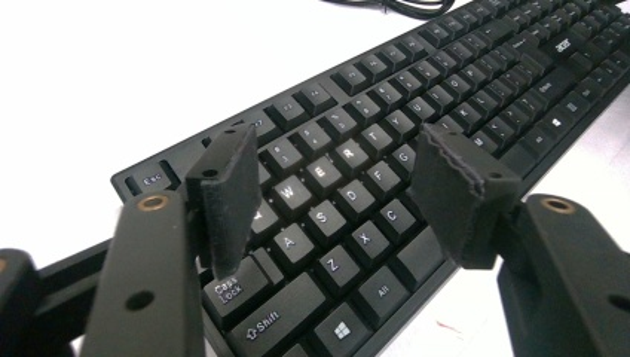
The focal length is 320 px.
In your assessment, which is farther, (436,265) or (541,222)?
(436,265)

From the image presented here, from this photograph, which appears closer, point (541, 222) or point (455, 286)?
point (541, 222)

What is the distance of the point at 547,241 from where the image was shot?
64 mm

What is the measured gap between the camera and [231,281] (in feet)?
0.412

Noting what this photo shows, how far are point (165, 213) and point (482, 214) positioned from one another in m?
0.075

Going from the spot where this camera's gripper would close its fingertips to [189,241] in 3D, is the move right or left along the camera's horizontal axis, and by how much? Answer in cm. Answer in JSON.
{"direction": "left", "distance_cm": 3.1}

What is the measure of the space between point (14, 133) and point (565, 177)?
31.8cm

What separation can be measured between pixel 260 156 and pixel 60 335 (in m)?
0.107

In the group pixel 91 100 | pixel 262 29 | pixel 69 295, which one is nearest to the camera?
pixel 69 295

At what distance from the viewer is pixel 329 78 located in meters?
0.191

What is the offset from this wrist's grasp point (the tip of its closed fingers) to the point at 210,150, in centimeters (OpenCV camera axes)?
(-3.4, -0.3, -1.7)

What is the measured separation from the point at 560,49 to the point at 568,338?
281mm

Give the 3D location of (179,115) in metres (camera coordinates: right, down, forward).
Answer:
(-0.078, -0.036, 0.184)

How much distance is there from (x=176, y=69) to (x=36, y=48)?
0.264 feet

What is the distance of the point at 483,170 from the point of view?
0.082m

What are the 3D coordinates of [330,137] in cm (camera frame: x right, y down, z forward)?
(0.8, -2.2, 17.2)

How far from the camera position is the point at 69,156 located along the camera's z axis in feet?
0.527

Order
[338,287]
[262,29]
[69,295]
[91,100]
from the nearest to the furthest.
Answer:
[69,295], [338,287], [91,100], [262,29]

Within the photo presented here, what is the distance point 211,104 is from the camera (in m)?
0.191

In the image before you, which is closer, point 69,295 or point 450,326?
point 69,295

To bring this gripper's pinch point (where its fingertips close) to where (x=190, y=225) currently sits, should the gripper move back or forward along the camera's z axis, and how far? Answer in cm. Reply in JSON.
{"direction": "back", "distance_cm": 3.3}

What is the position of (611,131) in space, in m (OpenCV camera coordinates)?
(0.218, -0.035, 0.236)

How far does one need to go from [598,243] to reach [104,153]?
19.4cm

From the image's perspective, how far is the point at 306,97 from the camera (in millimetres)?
177

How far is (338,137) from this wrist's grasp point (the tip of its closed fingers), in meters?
0.064

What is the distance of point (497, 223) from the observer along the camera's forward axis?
80mm

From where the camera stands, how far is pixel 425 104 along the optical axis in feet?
0.618
